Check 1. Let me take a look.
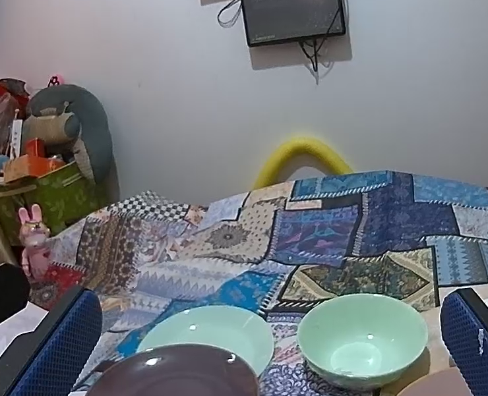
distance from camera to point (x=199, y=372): 44 cm
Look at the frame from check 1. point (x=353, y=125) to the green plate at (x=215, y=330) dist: 126 cm
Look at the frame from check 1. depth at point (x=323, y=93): 160 cm
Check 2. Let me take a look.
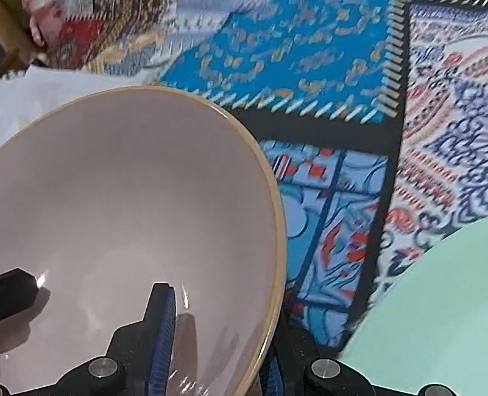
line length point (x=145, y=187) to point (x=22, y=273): 7 cm
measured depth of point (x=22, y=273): 14 cm
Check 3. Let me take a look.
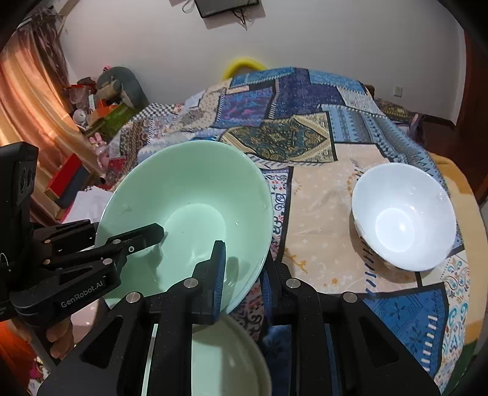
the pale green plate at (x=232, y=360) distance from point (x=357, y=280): 14 cm
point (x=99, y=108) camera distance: 107 cm
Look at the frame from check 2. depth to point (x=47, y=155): 16 cm
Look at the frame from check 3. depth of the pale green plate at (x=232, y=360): 12 cm
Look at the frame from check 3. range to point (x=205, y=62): 112 cm
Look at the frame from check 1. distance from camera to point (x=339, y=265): 69 cm
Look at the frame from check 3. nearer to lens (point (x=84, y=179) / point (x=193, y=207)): point (x=193, y=207)
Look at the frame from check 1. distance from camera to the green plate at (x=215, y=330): 55 cm
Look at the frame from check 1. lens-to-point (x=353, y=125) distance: 161 cm
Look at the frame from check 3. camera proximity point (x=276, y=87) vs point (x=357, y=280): point (x=357, y=280)
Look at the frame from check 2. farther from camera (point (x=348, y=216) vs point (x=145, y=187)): point (x=348, y=216)
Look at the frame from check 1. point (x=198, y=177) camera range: 187 cm
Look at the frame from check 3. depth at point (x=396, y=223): 18 cm
